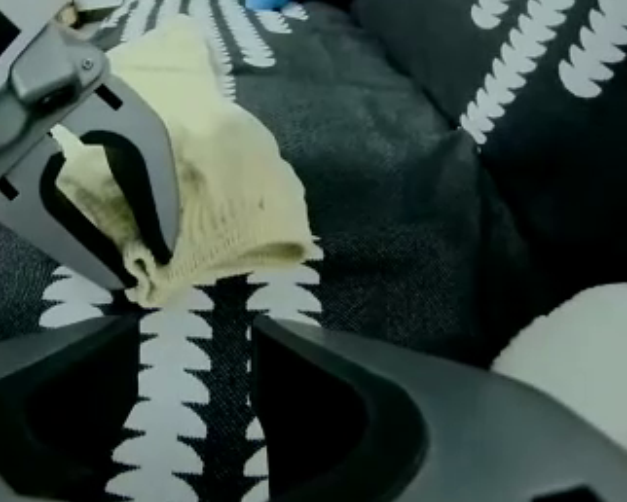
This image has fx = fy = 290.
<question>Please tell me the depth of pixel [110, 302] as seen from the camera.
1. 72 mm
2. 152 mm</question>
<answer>2. 152 mm</answer>
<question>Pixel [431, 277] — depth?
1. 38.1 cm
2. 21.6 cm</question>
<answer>2. 21.6 cm</answer>
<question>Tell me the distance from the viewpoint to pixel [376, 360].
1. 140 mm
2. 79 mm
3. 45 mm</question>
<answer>2. 79 mm</answer>
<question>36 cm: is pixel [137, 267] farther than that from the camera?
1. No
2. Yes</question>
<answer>1. No</answer>
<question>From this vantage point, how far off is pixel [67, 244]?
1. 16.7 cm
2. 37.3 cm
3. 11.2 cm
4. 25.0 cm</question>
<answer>3. 11.2 cm</answer>
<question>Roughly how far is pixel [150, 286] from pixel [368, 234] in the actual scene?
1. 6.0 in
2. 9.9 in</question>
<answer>1. 6.0 in</answer>
